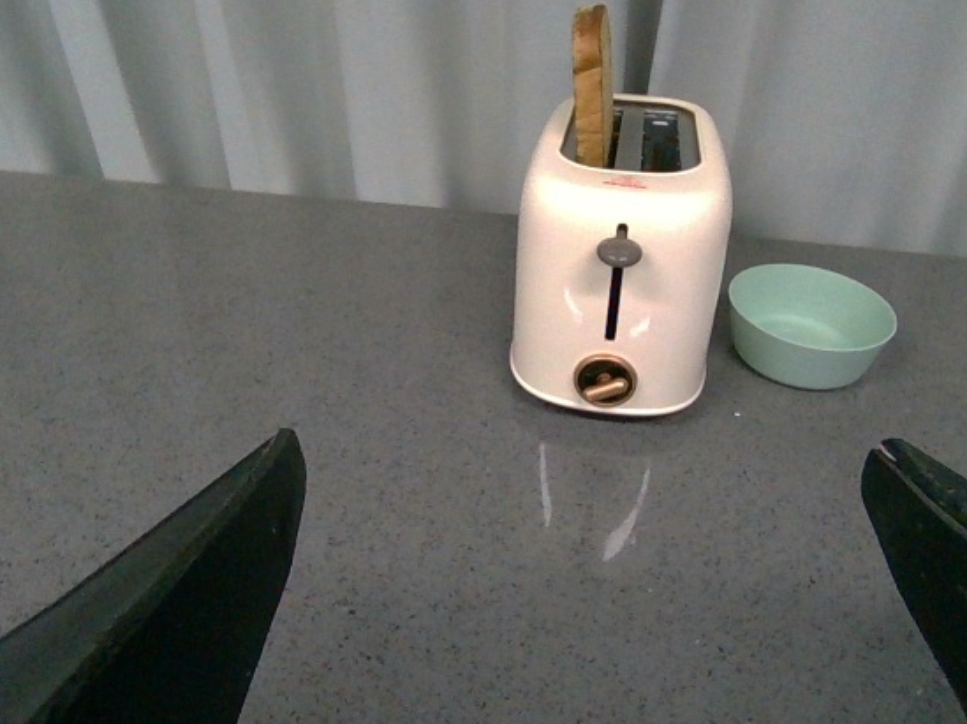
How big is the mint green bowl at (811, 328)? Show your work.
Real size ≈ 11.4 cm
Edge pixels: (733, 326), (895, 326)
Apparent size = 895 - 733 = 162 px
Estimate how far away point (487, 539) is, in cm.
38.5
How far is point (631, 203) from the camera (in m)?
0.382
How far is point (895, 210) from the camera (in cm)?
68.2
